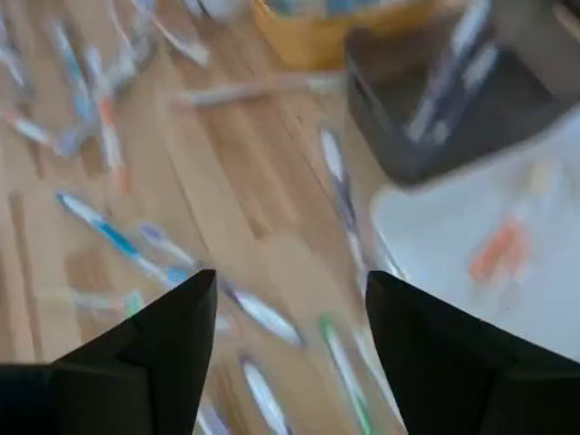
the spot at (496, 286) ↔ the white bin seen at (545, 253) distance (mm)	51
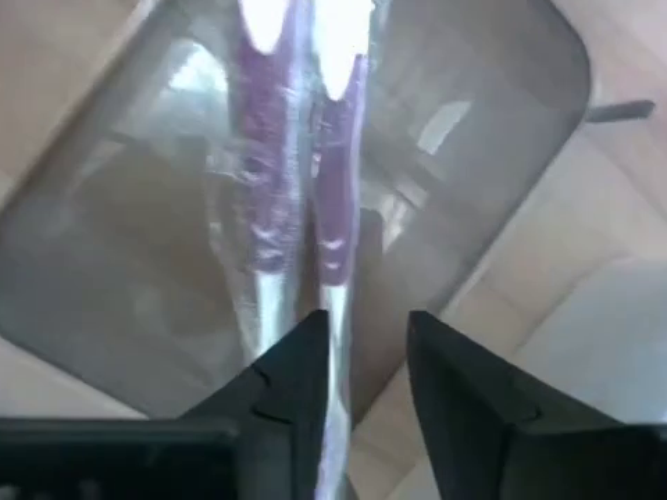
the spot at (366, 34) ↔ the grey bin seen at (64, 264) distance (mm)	104
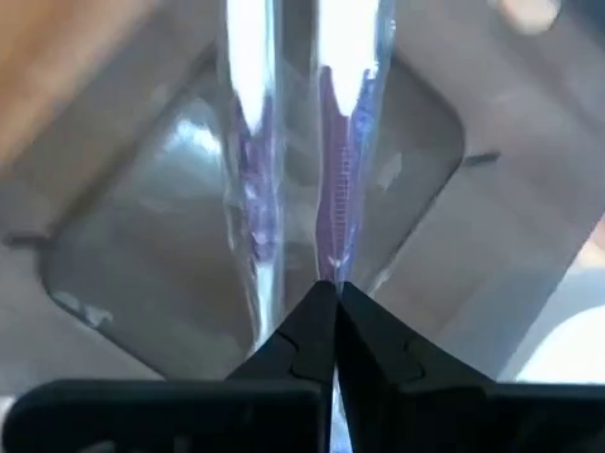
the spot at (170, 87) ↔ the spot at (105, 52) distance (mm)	28
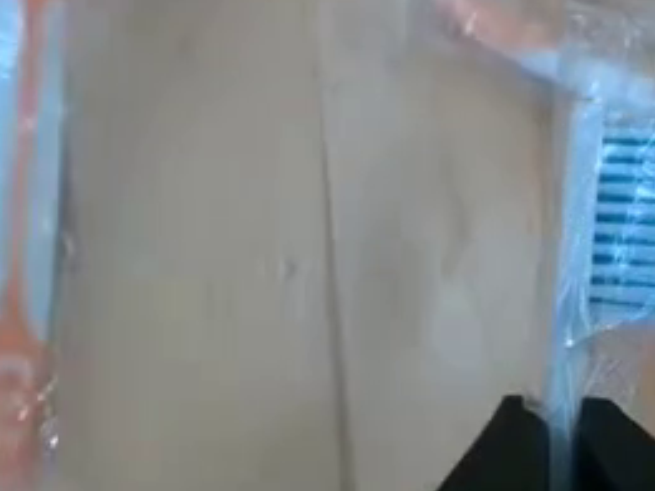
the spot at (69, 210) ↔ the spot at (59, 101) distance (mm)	18
